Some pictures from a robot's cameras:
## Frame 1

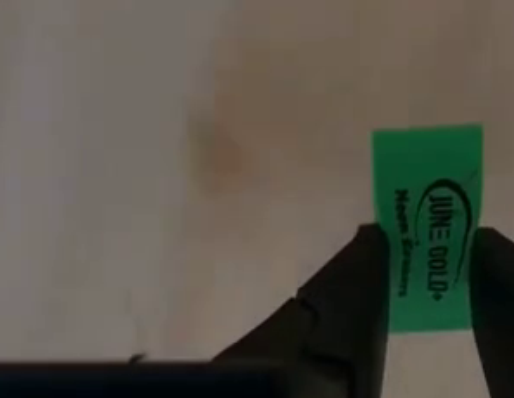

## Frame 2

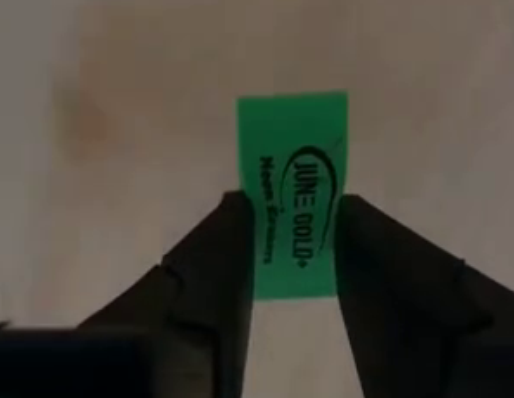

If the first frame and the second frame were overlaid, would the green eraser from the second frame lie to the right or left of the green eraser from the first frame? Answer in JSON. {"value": "left"}
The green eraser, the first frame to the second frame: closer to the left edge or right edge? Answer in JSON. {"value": "left edge"}
